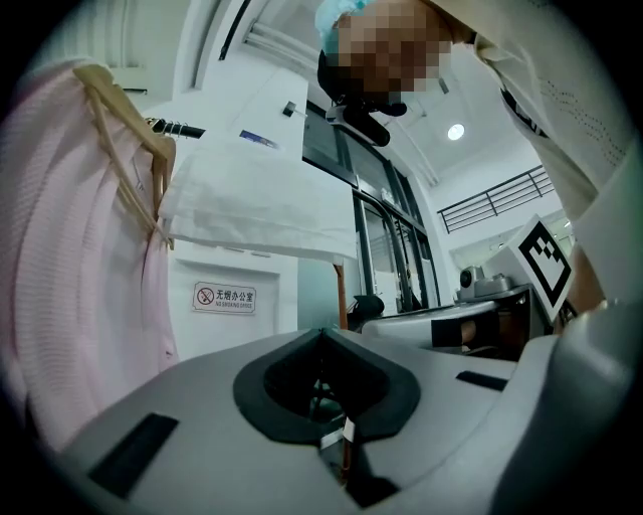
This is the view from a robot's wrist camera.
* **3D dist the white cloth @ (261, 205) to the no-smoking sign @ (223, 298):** 0.47 m.
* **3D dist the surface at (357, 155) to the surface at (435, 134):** 2.82 m.
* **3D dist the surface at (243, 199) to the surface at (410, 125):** 4.84 m.
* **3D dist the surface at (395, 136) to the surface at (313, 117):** 2.15 m.
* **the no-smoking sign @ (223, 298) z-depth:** 0.53 m.
